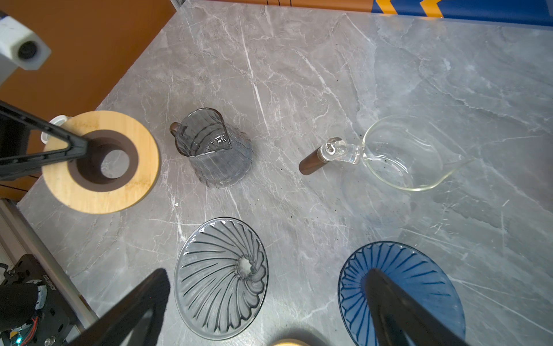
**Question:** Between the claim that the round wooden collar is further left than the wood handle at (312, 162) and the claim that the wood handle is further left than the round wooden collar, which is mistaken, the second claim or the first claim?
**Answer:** the second claim

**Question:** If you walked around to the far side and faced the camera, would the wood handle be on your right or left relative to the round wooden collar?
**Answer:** left

